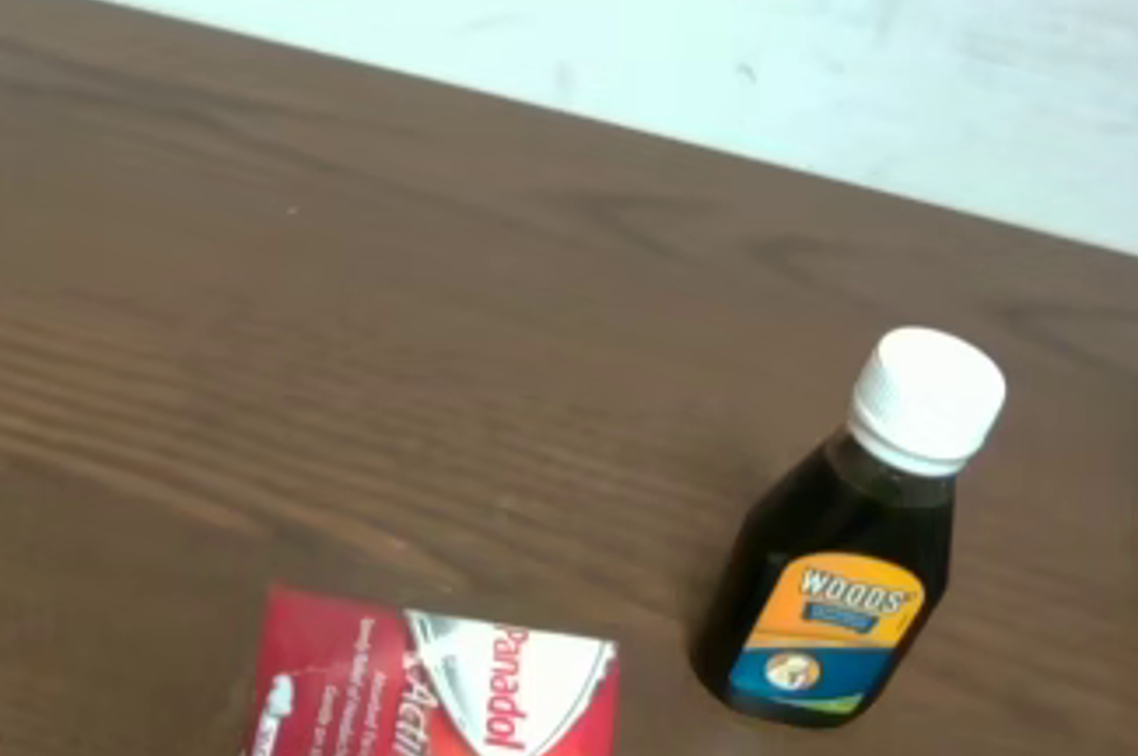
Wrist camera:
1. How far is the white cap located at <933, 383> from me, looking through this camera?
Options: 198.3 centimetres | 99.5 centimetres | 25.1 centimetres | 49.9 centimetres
25.1 centimetres
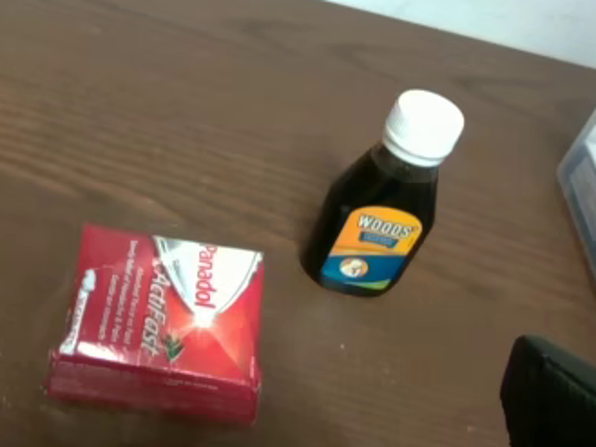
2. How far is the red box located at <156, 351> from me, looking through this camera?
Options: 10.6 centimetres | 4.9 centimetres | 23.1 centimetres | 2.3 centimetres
23.1 centimetres
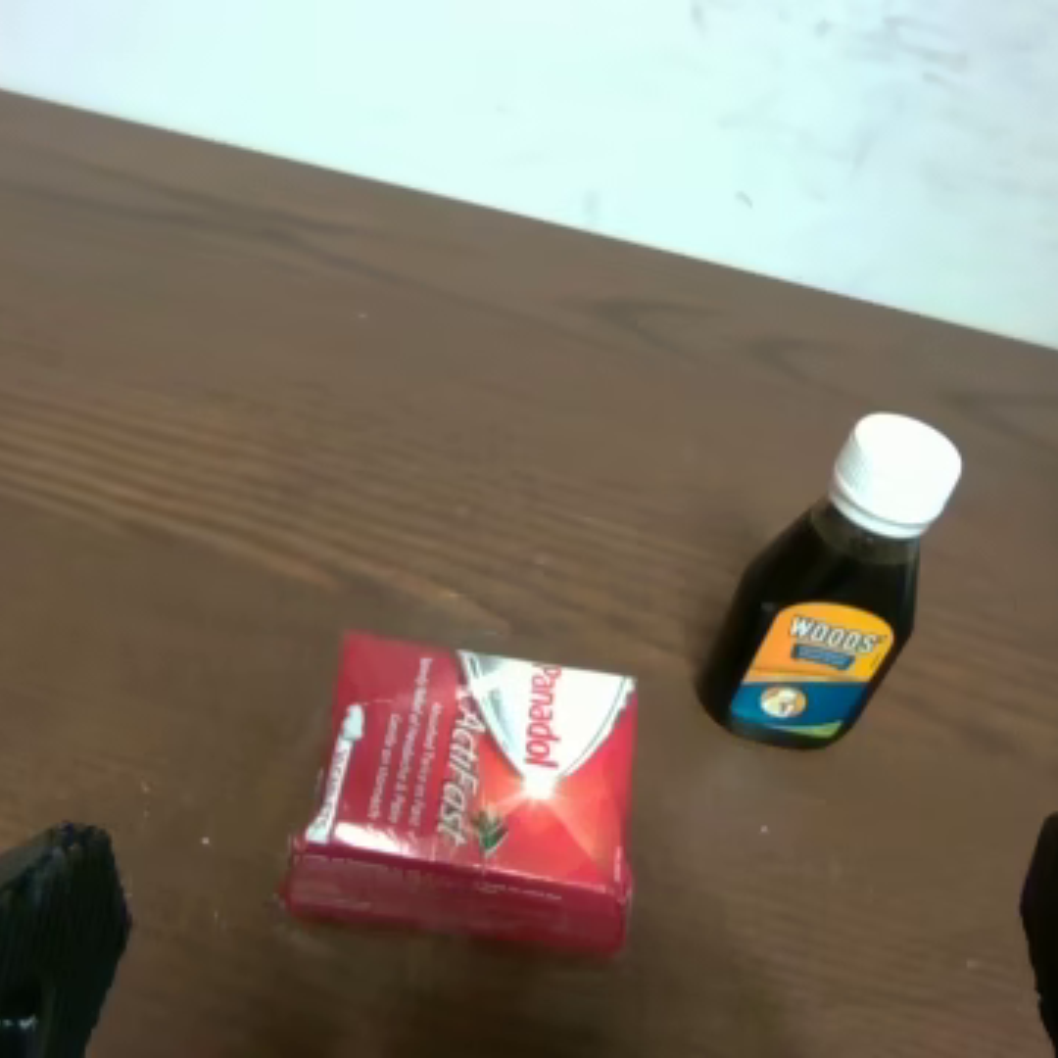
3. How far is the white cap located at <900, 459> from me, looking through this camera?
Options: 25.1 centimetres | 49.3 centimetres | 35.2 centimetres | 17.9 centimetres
25.1 centimetres
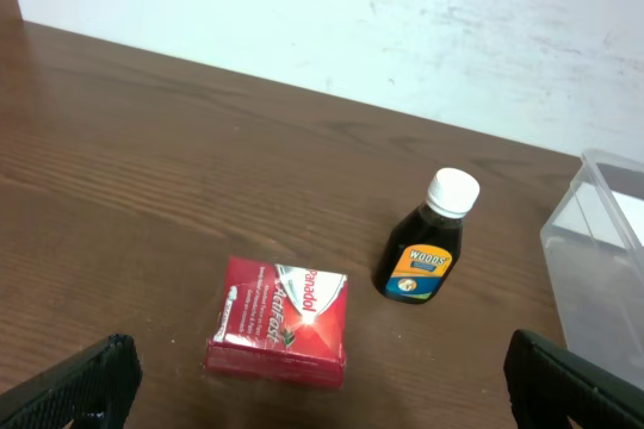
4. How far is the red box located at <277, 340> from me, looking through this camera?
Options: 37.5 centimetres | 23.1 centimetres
23.1 centimetres
